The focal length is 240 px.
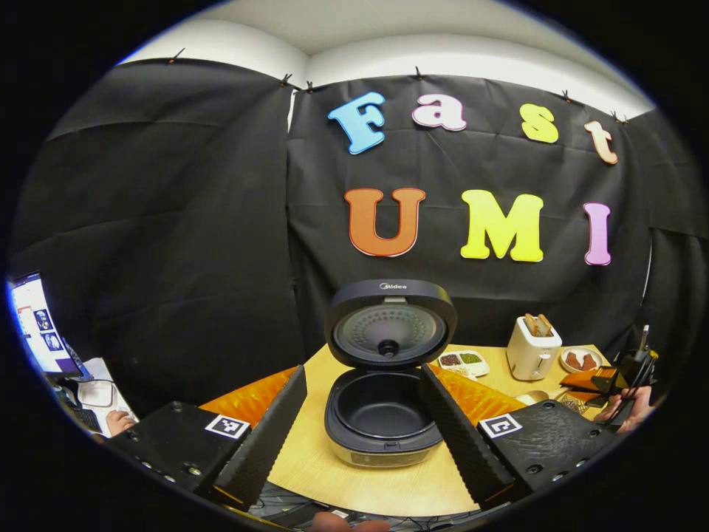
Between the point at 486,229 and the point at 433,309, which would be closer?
the point at 433,309

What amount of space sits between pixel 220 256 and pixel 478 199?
0.97 meters

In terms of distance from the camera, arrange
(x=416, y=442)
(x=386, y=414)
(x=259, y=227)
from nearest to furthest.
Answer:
(x=416, y=442), (x=386, y=414), (x=259, y=227)

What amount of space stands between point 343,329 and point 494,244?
0.68m

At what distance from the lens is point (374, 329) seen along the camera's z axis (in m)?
0.39

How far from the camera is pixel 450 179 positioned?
77.5 cm

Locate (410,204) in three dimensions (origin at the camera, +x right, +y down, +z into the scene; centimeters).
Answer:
(20.6, -26.3, 83.7)

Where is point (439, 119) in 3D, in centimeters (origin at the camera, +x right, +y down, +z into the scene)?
(32.7, -66.7, 72.3)

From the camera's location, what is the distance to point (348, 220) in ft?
3.06

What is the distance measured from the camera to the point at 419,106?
29.06 inches

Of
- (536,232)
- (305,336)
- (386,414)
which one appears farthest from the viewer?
(305,336)

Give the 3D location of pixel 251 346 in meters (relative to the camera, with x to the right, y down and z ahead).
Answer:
(-0.439, 0.379, 0.875)

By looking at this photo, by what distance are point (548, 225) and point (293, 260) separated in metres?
1.07

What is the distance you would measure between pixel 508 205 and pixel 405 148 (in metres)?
0.47

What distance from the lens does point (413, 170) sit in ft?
2.67

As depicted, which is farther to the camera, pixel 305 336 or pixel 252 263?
pixel 305 336

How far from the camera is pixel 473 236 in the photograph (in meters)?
0.78

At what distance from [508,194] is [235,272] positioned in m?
1.07

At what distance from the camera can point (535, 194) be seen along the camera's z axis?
658mm

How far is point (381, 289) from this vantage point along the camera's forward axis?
1.040 feet

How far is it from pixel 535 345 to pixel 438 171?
743mm

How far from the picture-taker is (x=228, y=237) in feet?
2.55

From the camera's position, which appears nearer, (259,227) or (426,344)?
(426,344)
